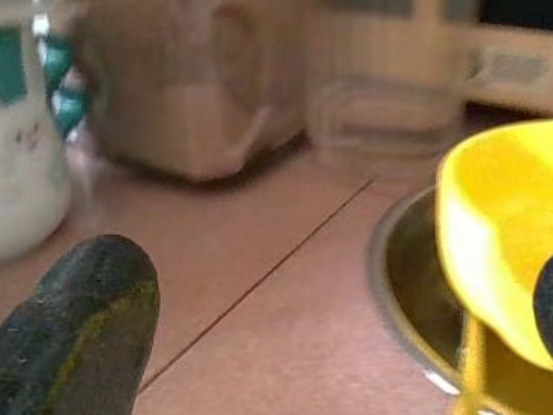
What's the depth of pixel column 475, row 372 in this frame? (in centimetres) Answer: 15.4 centimetres
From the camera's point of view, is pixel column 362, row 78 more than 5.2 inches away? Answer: Yes
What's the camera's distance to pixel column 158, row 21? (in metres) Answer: 0.271 metres
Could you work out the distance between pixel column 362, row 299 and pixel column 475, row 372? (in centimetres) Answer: 8.5 centimetres
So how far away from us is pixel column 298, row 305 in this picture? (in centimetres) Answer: 23.8 centimetres
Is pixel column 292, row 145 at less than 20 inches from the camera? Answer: Yes
